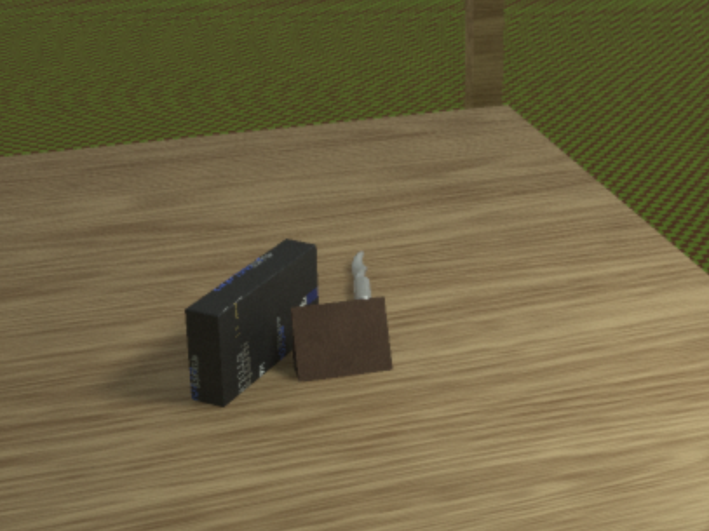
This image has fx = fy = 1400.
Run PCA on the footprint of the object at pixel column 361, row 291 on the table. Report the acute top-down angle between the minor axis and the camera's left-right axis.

2°

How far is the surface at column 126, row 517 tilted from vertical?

90°

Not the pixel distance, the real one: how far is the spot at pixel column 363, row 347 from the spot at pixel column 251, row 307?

8.6cm

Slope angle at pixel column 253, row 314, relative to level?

90°

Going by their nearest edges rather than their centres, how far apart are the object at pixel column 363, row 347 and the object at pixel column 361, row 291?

6.9cm

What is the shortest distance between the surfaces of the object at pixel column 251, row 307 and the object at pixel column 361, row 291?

3.7cm

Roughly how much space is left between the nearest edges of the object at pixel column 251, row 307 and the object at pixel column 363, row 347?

1.2cm

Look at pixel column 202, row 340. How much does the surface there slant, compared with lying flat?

90°

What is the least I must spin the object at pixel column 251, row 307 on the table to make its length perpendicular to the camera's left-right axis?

29°

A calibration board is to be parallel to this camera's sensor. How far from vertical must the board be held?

25°

